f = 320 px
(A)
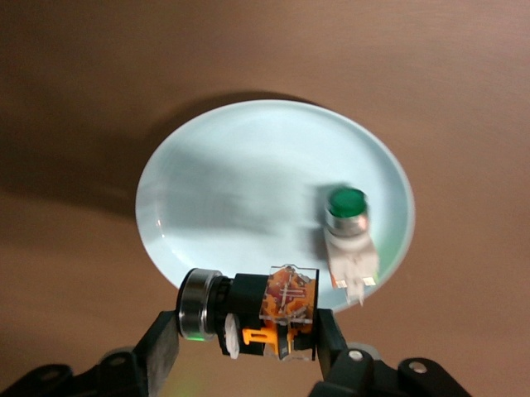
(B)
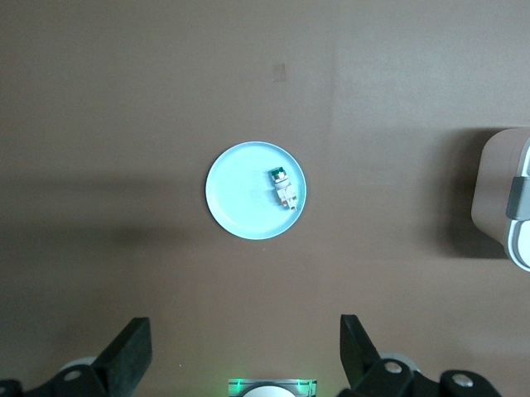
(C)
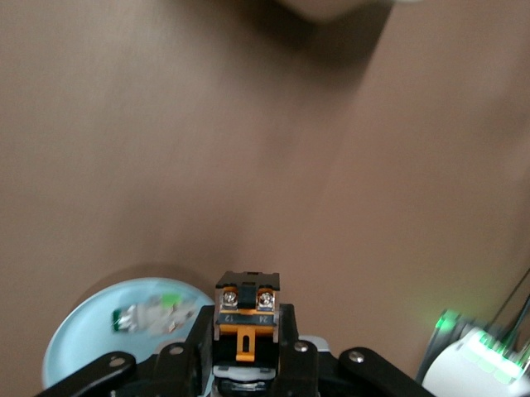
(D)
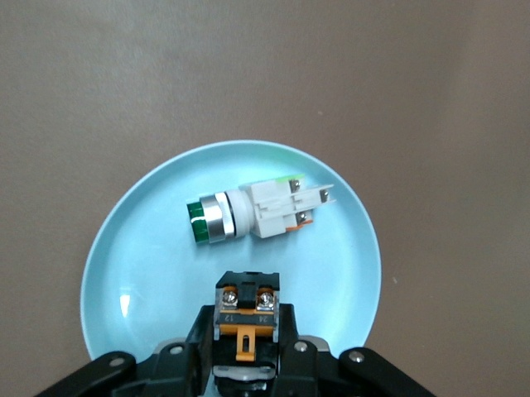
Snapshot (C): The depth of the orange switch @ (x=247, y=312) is fourteen centimetres.
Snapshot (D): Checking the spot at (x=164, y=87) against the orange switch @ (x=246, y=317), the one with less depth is the orange switch @ (x=246, y=317).
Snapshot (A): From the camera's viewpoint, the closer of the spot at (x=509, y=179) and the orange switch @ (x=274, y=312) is the orange switch @ (x=274, y=312).
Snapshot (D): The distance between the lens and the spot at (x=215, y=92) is twenty centimetres.
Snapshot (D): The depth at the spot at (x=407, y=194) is twenty-four centimetres.
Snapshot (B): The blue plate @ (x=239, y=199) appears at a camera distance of sixty-one centimetres.
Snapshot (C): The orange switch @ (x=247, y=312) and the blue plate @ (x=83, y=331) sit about twenty-eight centimetres from each other.
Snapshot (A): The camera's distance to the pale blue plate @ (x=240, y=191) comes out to twenty-two centimetres.
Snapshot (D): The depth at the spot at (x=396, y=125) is twenty-three centimetres.
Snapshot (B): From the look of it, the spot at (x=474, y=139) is fifty-nine centimetres from the camera.
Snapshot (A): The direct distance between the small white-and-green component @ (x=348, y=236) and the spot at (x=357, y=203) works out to two centimetres.
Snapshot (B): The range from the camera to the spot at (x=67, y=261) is sixty-four centimetres.
